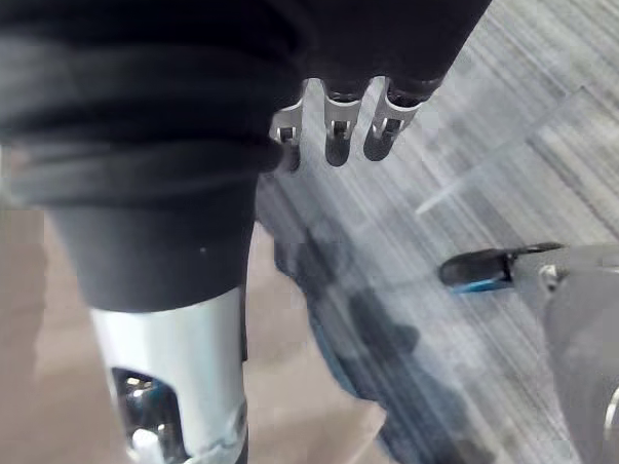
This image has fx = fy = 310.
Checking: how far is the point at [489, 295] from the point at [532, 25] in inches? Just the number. 18.2
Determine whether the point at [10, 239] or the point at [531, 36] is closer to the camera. point at [10, 239]
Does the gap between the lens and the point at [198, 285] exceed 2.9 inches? Nope.
